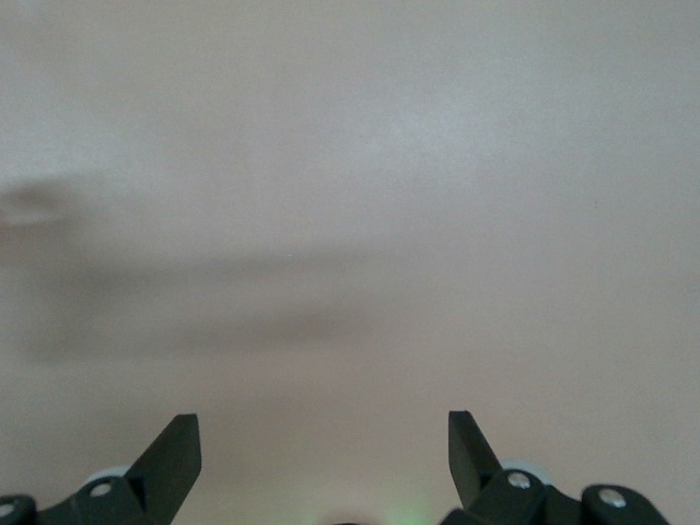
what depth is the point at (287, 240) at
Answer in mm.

Estimated at 609 mm.

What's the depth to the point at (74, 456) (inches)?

About 27.1 in.

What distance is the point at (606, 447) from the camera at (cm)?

It's roughly 64.8 cm from the lens.

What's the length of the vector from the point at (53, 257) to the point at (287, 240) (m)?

Close to 0.355 m.

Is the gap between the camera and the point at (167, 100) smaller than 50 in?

Yes

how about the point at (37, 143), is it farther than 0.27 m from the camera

Yes

